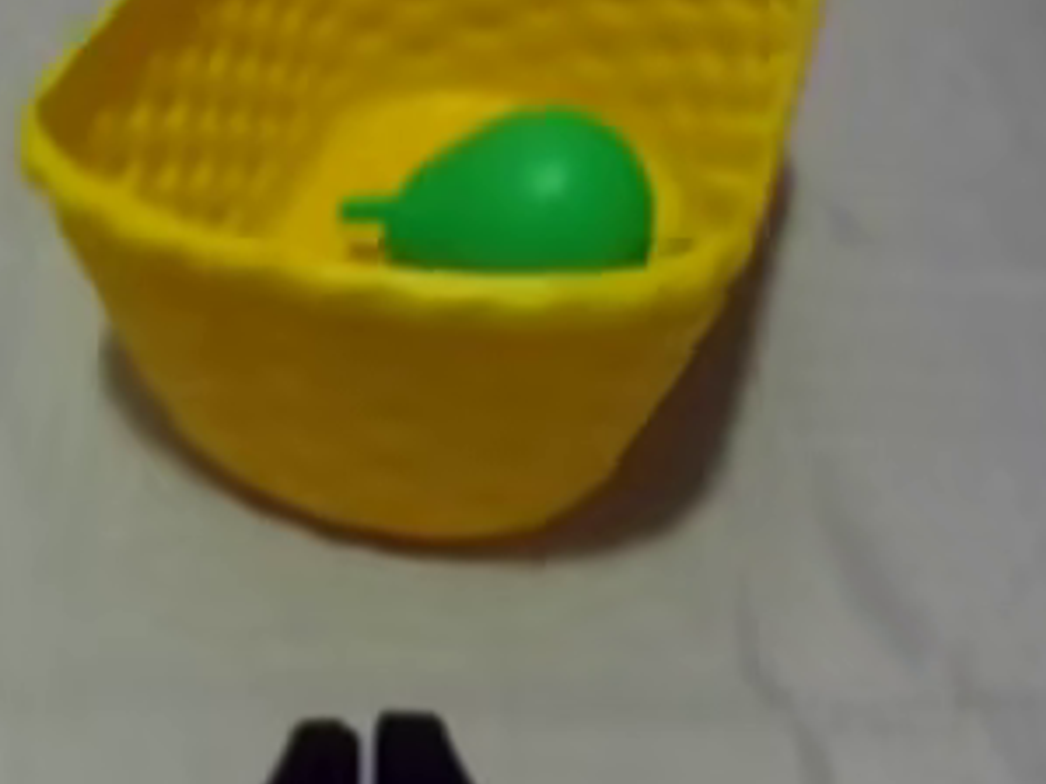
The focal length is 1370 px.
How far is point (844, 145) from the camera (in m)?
0.464
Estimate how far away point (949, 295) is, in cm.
41.6
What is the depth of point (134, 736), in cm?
32.5
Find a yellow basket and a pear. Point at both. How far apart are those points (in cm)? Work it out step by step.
Yellow basket: pixel (253, 365), depth ≈ 30.8 cm
Pear: pixel (516, 187), depth ≈ 37.0 cm
Offset across the image ≈ 8.4 cm
Depth offset = 37.0 - 30.8 = 6.2 cm
Distance = sqrt(offset across the image^2 + depth offset^2) = sqrt(8.4^2 + 6.2^2) = 10.4 cm
